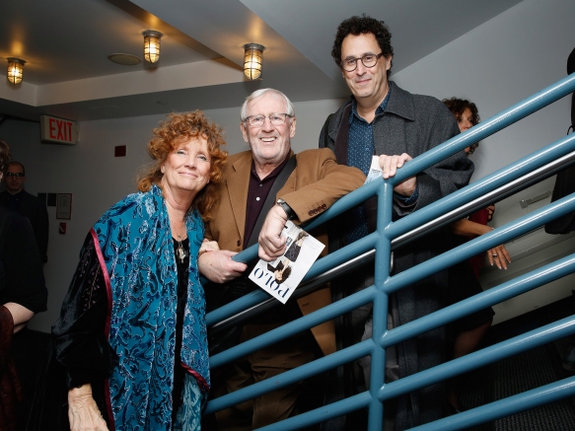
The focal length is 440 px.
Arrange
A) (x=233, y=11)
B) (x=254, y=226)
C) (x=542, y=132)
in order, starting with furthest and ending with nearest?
1. (x=542, y=132)
2. (x=233, y=11)
3. (x=254, y=226)

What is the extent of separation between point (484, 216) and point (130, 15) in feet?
9.38

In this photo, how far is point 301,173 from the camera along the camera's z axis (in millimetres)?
1739

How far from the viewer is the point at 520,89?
3.22 meters

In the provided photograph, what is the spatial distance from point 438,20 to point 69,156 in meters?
5.02

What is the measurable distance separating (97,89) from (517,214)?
4.28 metres

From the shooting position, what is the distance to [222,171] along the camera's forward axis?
74.3 inches

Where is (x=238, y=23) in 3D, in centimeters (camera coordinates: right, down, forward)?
(-31, -122, 282)

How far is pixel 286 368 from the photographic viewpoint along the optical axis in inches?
68.8

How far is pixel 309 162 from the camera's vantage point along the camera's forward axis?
175 centimetres

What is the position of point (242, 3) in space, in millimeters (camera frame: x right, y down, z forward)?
(-257, -1198, 2508)

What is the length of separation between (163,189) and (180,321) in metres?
0.50

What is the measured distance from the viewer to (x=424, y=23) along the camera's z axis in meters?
3.00

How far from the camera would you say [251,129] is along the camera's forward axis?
1792 mm

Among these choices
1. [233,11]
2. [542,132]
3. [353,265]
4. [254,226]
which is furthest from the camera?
[542,132]

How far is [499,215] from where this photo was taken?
3.29 metres

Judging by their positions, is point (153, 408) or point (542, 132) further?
point (542, 132)

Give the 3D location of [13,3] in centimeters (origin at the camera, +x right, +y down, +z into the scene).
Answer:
(-195, -150, 315)

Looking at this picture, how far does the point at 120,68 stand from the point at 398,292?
4.00 metres

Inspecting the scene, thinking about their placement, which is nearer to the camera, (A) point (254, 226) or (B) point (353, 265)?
(B) point (353, 265)

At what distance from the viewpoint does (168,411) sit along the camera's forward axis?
1560 millimetres

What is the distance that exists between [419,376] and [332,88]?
299 centimetres
